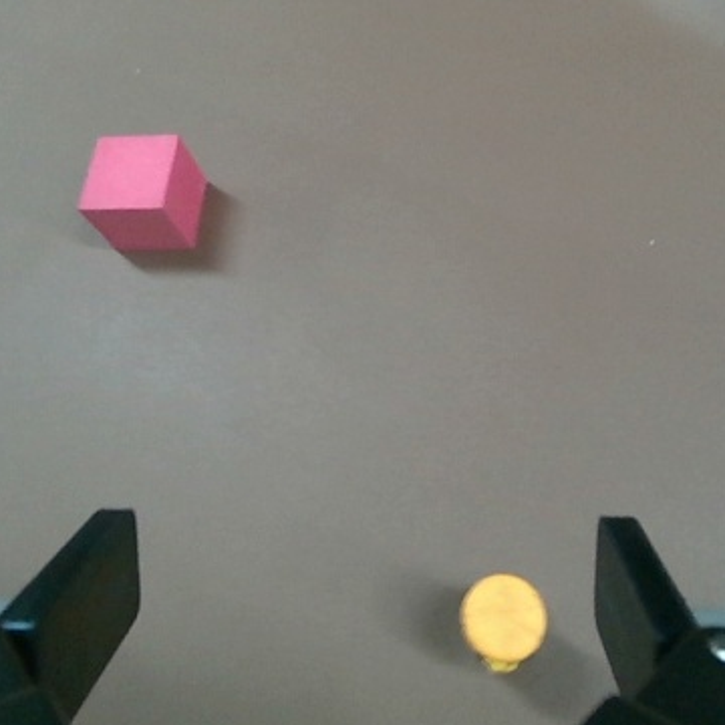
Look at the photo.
Under 11 cm from my fingertips to the button?
No

fingertips to the red cube, full move in tool frame pls
In centimeters, please.
16.9 cm to the left, then 7.7 cm up, then 35.5 cm forward

